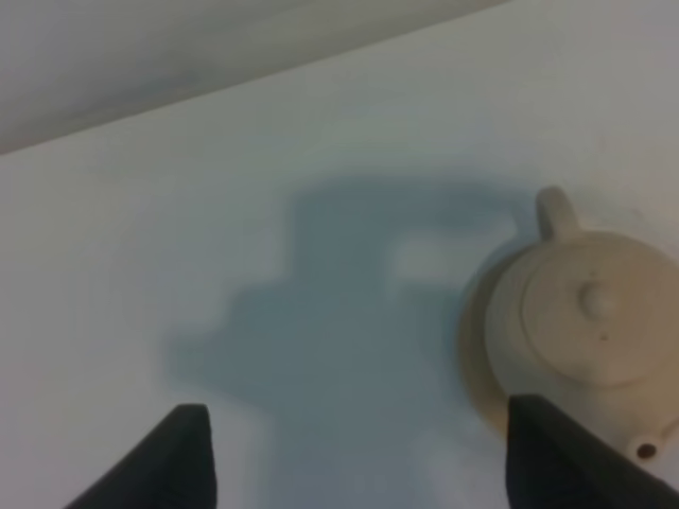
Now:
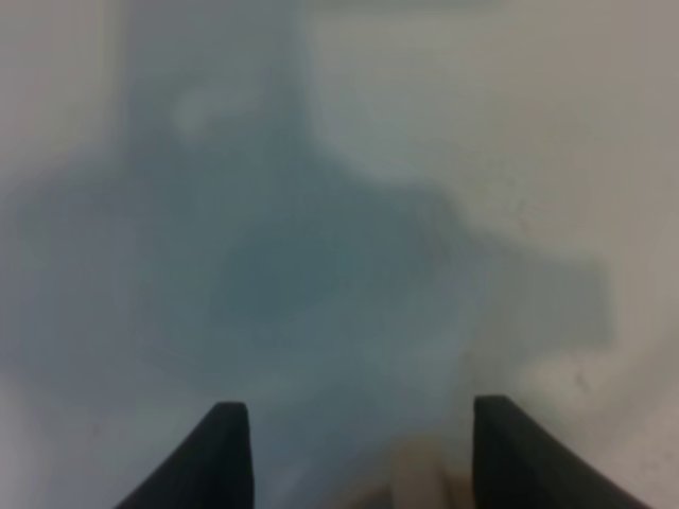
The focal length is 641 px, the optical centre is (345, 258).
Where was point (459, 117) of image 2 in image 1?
[560, 101]
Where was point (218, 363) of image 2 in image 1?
[433, 216]
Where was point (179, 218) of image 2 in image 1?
[414, 152]
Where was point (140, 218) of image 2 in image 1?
[395, 152]
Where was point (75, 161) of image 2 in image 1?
[365, 129]
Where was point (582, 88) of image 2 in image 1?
[626, 86]
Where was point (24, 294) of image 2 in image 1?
[339, 186]
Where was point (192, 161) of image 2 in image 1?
[421, 127]
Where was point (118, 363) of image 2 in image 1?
[383, 216]
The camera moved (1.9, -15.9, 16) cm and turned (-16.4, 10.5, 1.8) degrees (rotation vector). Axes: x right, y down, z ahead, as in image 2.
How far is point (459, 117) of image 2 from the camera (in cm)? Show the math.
In image 1: (560, 101)
Lens distortion: small
With the camera's turn undone = (560, 101) rotated by (16.4, -10.5, -1.8) degrees = (444, -108)
Shift in y = -108 - 117 = -225 px
Pixels from centre = -108 - 258 = -366 px
Depth = (focal length * move down - pixels from centre * move ahead) / shift = (641 * (-15.9) - (-366) * 16) / (-225) = (-10191.9 - (-5856)) / (-225) = -4335.9 / (-225) = 19.3 cm
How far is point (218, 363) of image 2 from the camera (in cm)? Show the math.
In image 1: (433, 216)
Lens distortion: small
With the camera's turn undone = (433, 216) rotated by (16.4, -10.5, -1.8) degrees = (312, 22)
Shift in y = 22 - 363 = -341 px
Pixels from centre = 22 - 258 = -236 px
Depth = (focal length * move down - pixels from centre * move ahead) / shift = (641 * (-15.9) - (-236) * 16) / (-341) = (-10191.9 - (-3776)) / (-341) = -6415.9 / (-341) = 18.8 cm
